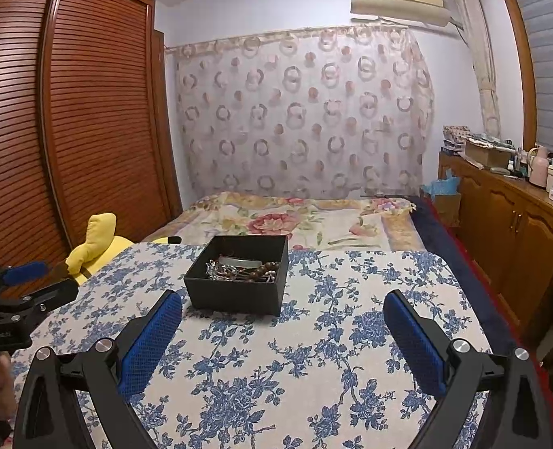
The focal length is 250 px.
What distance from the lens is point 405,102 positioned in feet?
5.56

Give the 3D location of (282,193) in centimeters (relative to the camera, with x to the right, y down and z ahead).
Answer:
(5.8, -27.9, 226.0)

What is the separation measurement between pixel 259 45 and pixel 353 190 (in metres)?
1.55

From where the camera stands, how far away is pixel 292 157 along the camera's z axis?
211.1 cm

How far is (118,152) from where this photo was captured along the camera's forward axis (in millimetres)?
981

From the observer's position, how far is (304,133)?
2015 millimetres

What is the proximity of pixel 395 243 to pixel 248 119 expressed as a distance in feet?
5.39

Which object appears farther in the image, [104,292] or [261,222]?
[261,222]

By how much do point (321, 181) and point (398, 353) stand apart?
2011mm

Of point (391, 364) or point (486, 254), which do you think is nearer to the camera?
point (391, 364)

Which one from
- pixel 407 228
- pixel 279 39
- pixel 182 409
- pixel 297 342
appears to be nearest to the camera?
pixel 182 409

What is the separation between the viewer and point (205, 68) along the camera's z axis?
1893mm

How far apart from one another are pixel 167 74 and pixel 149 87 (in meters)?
1.11

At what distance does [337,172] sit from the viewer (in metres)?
2.10

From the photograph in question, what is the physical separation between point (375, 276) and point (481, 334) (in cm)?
19.6

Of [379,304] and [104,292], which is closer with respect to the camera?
[379,304]

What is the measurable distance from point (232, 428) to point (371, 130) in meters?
2.15

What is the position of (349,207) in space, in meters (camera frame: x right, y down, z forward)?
(0.410, -0.096, 1.365)

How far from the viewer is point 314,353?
0.25 meters

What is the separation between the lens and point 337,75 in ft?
5.76

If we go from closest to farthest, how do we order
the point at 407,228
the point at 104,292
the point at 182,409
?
1. the point at 182,409
2. the point at 104,292
3. the point at 407,228

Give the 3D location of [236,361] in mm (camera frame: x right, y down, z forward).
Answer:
(-46, 156, 252)

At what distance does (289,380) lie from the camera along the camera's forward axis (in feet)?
0.73
